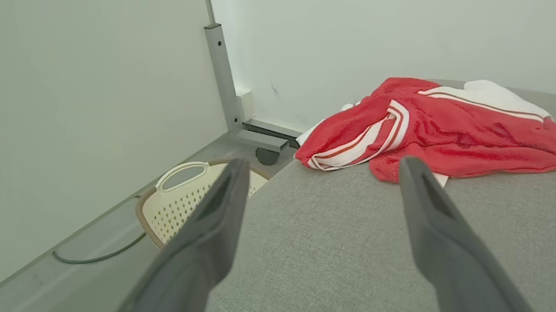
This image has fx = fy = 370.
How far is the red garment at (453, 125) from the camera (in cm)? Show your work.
Physical size ~ 26.8 cm
Endpoints: (308, 136), (552, 119)
Apparent size = sqrt((552 - 308)**2 + (136 - 119)**2) = 245 px
Distance = focal length * physical size / apparent size = 370 * 26.8 / 245 = 40.5 cm
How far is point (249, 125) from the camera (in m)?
1.12
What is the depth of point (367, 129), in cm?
45.3
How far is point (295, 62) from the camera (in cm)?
95.5
